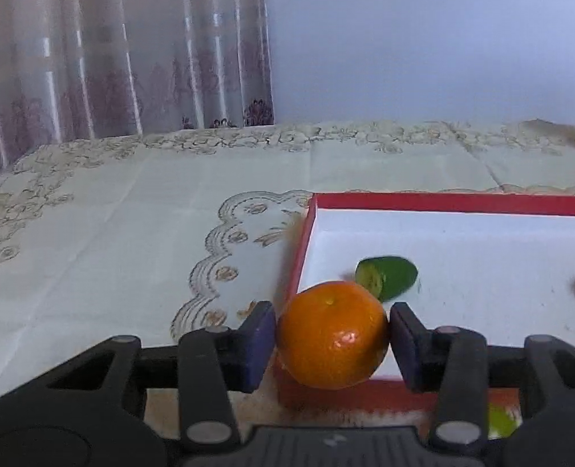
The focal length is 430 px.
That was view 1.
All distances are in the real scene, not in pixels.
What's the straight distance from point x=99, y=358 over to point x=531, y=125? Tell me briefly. Somewhere around 705 mm.
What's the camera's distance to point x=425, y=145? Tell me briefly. Approximately 526 mm.
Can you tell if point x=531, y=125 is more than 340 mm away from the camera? yes
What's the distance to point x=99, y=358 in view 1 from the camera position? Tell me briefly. Roughly 91 mm from the viewpoint.
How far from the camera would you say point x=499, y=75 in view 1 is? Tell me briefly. Approximately 967 mm.
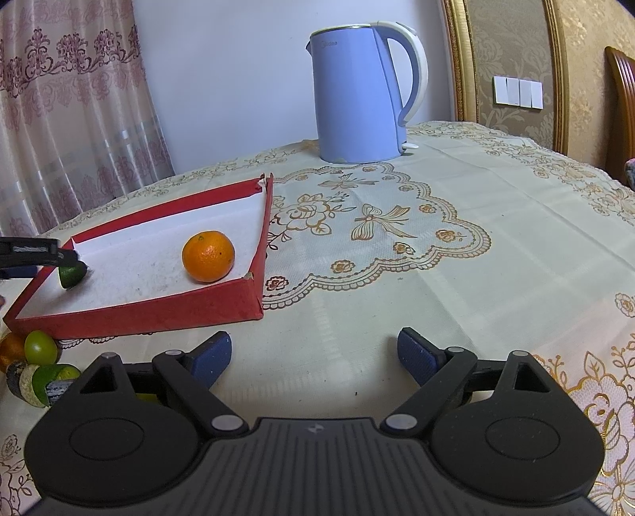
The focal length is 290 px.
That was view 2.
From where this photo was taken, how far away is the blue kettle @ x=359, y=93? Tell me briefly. That's 389 mm.
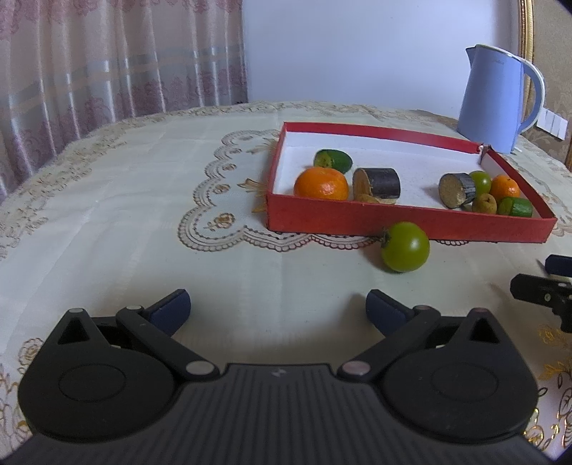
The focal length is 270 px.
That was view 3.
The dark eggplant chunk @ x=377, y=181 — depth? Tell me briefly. About 207 mm from the camera.
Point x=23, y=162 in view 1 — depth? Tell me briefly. It's 582 mm away.
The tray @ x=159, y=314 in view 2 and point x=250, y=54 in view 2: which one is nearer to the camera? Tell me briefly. Closer: the tray @ x=159, y=314 in view 2
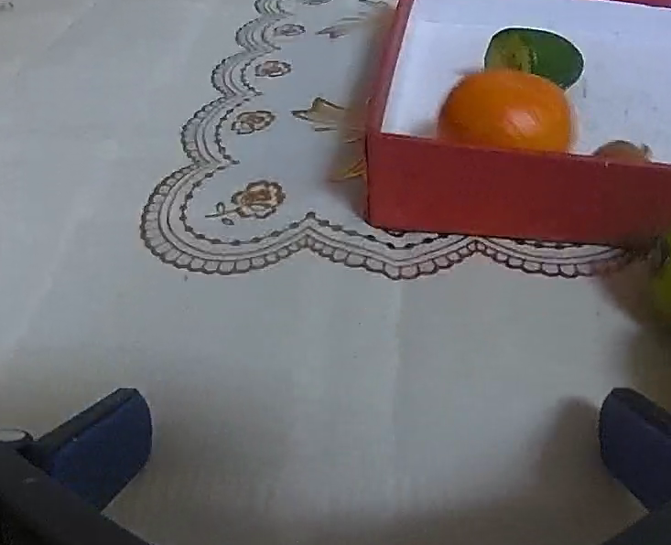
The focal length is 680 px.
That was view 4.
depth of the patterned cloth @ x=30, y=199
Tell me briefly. Depth: 234 mm.
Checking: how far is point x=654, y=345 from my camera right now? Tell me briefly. Approximately 168 mm.
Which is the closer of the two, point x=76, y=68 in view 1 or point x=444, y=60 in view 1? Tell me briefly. It's point x=76, y=68 in view 1.
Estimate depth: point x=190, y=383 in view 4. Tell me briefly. Around 168 mm.
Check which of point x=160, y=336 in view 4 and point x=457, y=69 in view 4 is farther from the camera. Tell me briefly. Probably point x=457, y=69 in view 4.
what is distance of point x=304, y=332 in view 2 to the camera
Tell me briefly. It's about 178 mm away.
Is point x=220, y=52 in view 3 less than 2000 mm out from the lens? yes
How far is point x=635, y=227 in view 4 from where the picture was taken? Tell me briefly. It's 189 mm away.
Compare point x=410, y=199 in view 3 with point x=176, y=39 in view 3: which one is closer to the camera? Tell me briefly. Closer: point x=410, y=199 in view 3
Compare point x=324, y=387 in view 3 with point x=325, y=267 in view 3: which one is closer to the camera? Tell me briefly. That's point x=324, y=387 in view 3.
